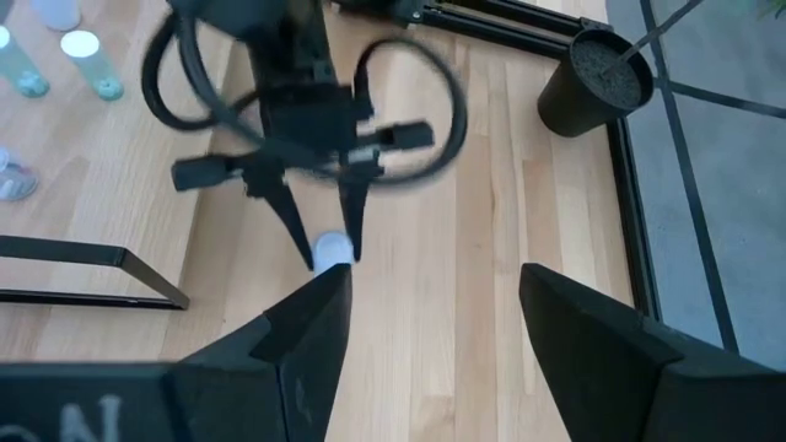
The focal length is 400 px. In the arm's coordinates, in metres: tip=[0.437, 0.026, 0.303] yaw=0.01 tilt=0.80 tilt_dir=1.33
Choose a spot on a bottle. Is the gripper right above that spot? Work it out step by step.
Bottle: at (17, 177)
Going straight down, the gripper lands at: (329, 361)
Offset right in the image ≈ -0.262 m
Offset up in the image ≈ 0.128 m
Image right, in the arm's axes = (cos(yaw), sin(yaw)) = (cos(0.01), sin(0.01)) = (1.000, 0.010)
Image up, in the arm's axes = (-sin(yaw), cos(yaw)) = (-0.010, 1.000)
Move = offset right * image right + offset up * image up = -0.262 * (1.000, 0.010) + 0.128 * (-0.010, 1.000) = (-0.263, 0.125) m
Target = tip + move = (0.437, 0.026) + (-0.263, 0.125) = (0.174, 0.151) m
Length of the move = sqrt((-0.263)^2 + 0.125^2) = 0.291 m
Lined up (within 0.02 m)? 0.291 >= 0.02, so no
